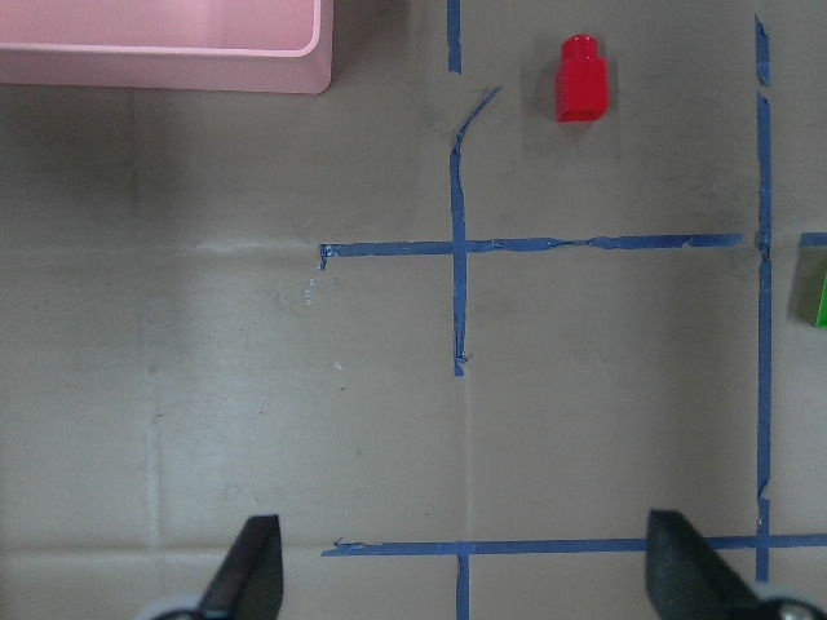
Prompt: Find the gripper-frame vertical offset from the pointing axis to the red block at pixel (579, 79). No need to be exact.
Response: 0.20 m up.

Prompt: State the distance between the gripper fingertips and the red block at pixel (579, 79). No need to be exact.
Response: ~0.37 m.

